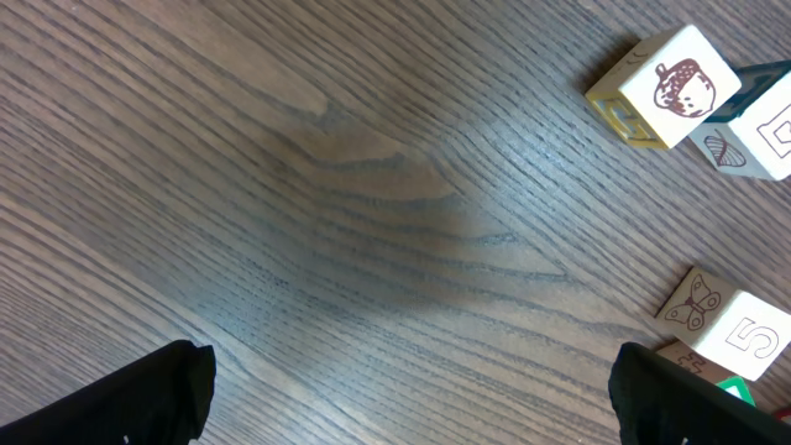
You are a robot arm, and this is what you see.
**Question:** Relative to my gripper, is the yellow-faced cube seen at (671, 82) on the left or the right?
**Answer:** Right.

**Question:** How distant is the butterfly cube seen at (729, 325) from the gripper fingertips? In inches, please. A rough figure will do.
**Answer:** 6 inches.

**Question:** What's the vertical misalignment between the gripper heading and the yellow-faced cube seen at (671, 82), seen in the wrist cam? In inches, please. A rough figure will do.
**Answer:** Up 2 inches.

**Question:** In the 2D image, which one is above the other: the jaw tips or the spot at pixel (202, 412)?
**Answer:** The jaw tips.

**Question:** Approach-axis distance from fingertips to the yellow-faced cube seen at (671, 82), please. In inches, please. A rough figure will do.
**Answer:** 3 inches.

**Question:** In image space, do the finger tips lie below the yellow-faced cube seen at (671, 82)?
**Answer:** Yes.

